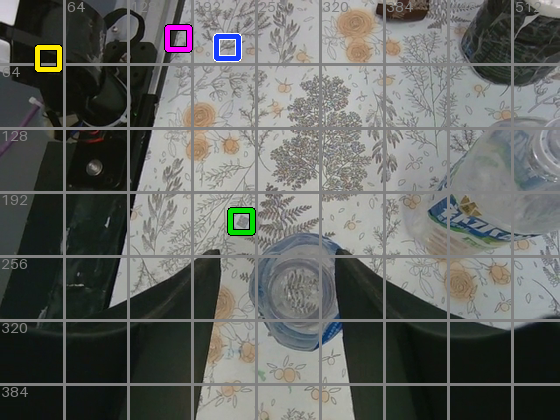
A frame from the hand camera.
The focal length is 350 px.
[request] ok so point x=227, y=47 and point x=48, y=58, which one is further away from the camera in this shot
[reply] point x=227, y=47
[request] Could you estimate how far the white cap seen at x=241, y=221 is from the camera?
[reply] The camera is 35.2 cm from the white cap seen at x=241, y=221.
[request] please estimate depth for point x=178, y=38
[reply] 43.9 cm from the camera.
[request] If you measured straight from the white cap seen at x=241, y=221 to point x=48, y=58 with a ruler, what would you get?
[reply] 21.9 cm or so.
